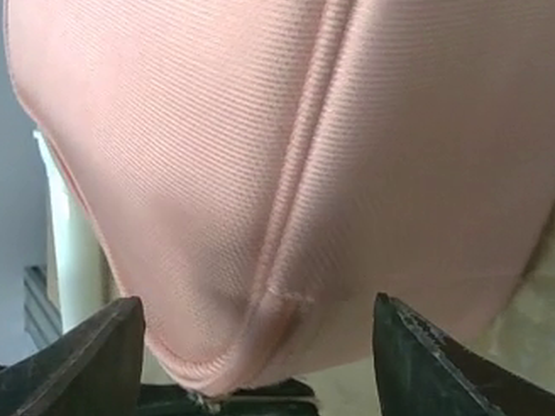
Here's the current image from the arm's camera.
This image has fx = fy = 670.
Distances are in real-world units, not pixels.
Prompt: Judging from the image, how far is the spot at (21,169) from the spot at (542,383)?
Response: It's about 24 inches.

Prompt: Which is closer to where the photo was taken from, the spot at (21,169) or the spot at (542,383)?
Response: The spot at (542,383) is the nearer one.

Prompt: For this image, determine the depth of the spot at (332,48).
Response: Somewhere near 5 inches.

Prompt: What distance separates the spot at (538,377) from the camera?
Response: Maybe 8 inches.

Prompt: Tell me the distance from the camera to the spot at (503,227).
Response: About 7 inches from the camera.

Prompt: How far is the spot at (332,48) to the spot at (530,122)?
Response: Roughly 2 inches in a straight line.

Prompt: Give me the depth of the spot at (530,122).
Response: Somewhere near 6 inches.

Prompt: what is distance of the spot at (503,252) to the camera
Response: Around 7 inches.

